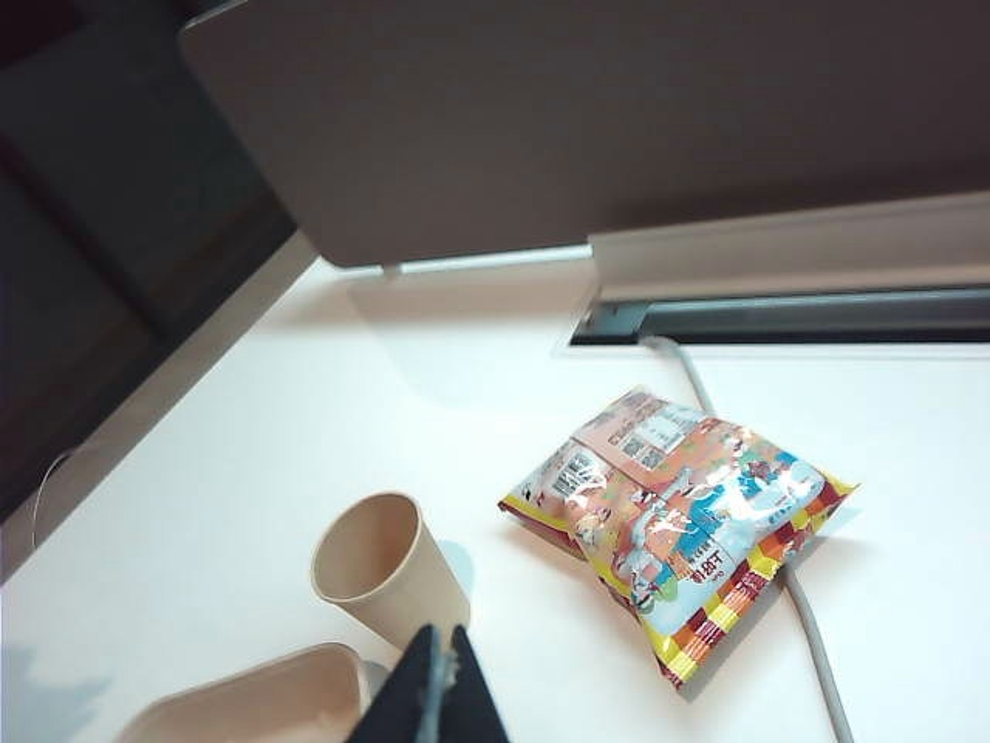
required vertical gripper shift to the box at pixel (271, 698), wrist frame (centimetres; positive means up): -33.1
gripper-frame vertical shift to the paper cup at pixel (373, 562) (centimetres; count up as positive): -26.2
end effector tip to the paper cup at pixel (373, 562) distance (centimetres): 37.7
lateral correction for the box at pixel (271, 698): left
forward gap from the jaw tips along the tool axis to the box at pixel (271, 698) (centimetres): 20.8
